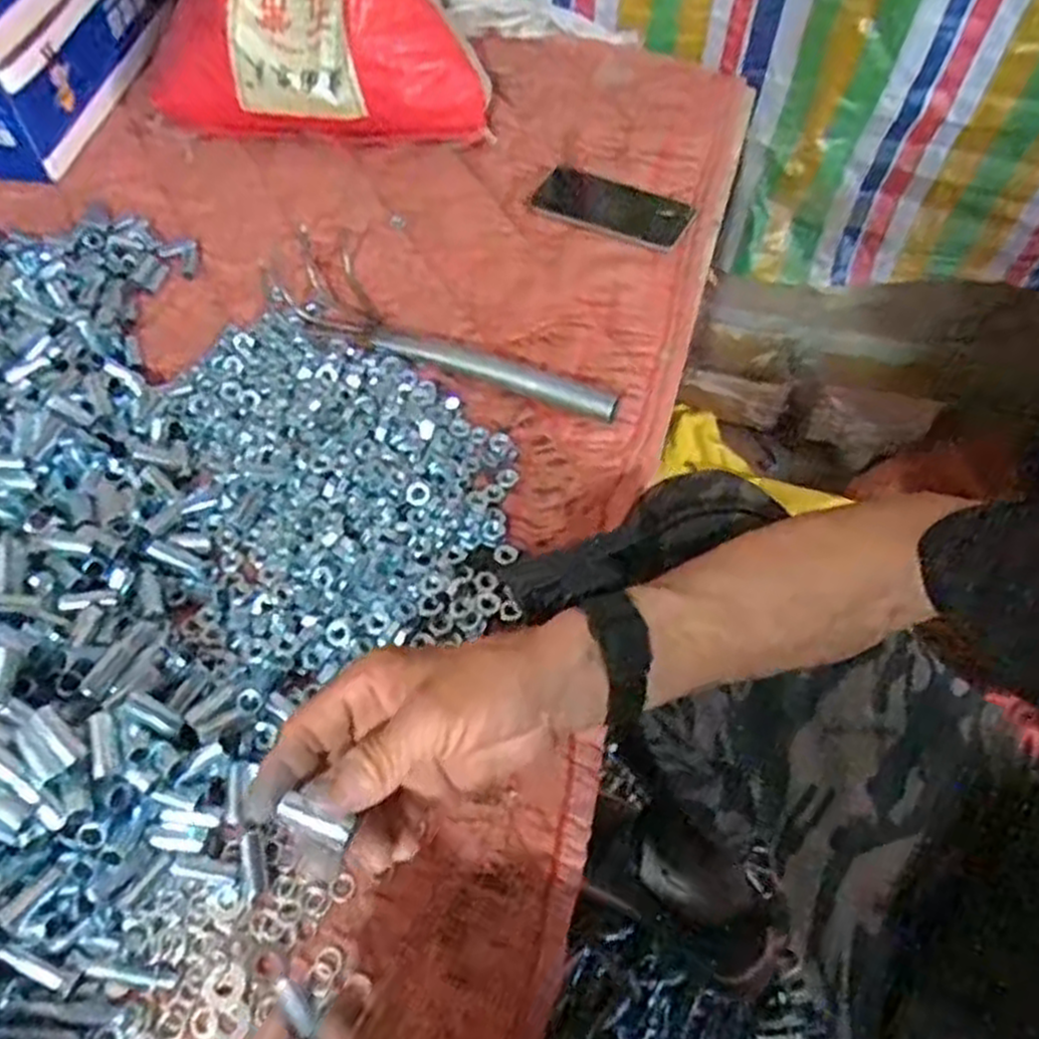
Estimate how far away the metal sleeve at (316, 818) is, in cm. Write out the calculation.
Edges: (277, 805), (352, 837)
Actual size ~ 3.6 cm
Apparent size = sqrt((352 - 277)**2 + (837 - 805)**2) = 82 px
Focal length ~ 800 px
Distance from the camera = focal length * actual size / apparent size = 800 * 3.6 / 82 = 35.1 cm
